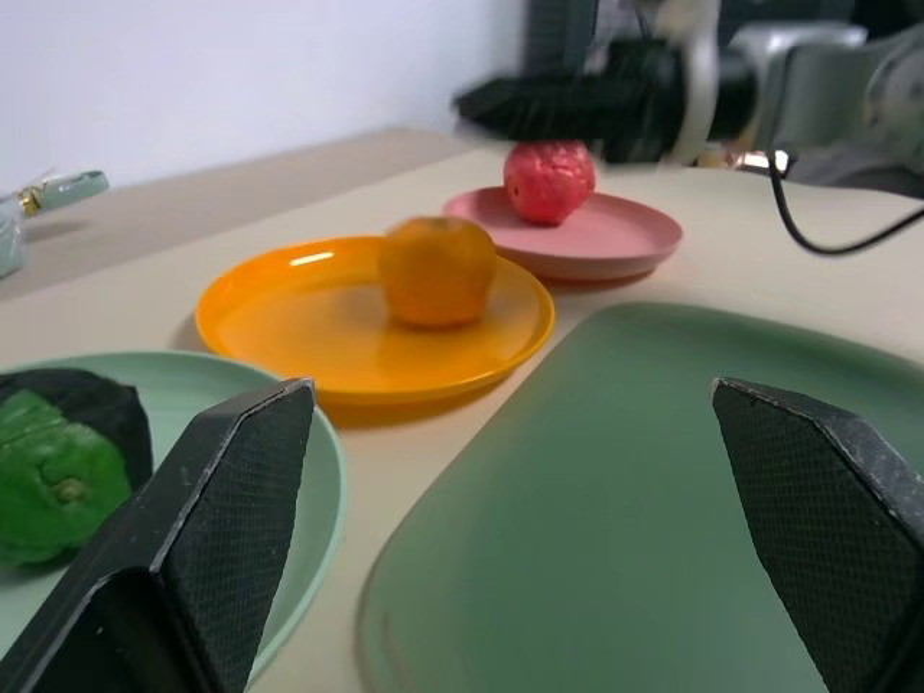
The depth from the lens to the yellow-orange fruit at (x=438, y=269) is 30.9 cm.
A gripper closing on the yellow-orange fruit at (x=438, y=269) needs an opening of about 6.5 cm.
